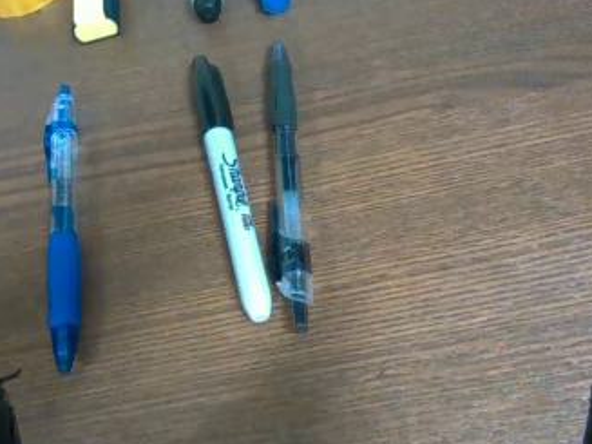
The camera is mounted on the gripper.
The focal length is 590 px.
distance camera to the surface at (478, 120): 24.2 centimeters.
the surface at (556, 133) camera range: 23.2 centimeters.
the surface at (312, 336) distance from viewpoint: 20.5 centimeters.
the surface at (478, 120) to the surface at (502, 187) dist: 3.5 centimeters.
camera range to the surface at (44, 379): 21.3 centimeters.
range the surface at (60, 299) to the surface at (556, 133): 20.2 centimeters.
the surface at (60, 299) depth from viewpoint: 21.7 centimeters.
